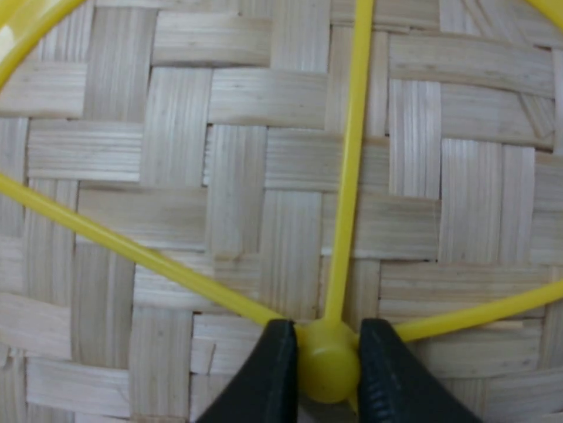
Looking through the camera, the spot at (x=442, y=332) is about 12.3 cm away.
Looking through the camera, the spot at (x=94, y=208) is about 13.0 cm away.
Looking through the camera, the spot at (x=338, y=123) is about 12.6 cm away.
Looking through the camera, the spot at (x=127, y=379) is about 12.8 cm away.
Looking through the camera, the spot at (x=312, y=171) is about 12.5 cm away.
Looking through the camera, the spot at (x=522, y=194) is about 12.6 cm away.
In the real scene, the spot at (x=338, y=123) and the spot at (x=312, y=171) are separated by 1.3 cm, point to point.
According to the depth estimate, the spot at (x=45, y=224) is 13.1 cm from the camera.
